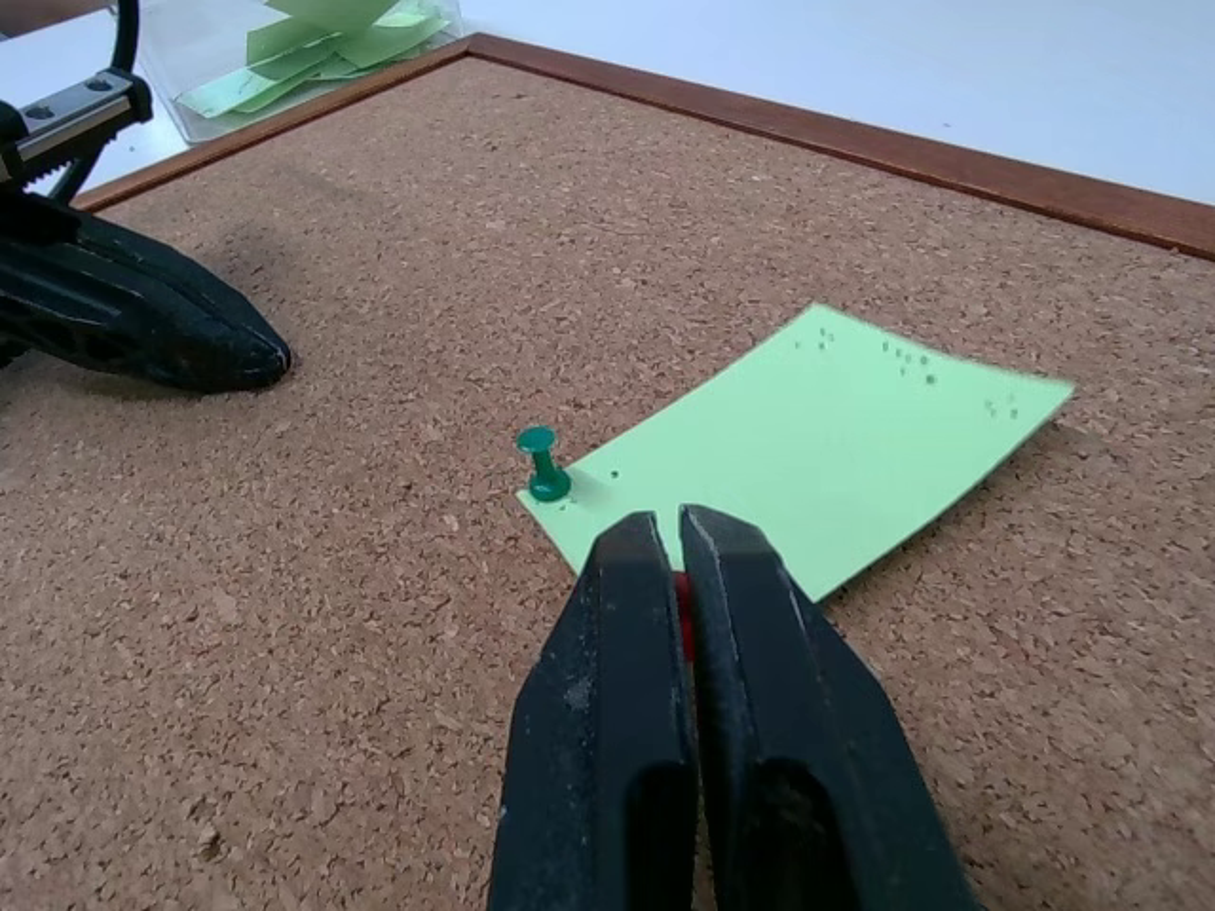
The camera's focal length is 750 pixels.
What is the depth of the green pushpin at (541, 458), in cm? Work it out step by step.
Real span ≈ 1.4 cm
Endpoints: (531, 427), (554, 499)
Span in pixels = √((554 - 531)² + (499 - 427)²) = 76 px
Depth = focal length · real span / span in pixels = 750 · 1.4 / 76 = 13.8 cm
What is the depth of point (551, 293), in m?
0.188
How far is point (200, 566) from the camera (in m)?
0.140
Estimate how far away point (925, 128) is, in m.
0.243
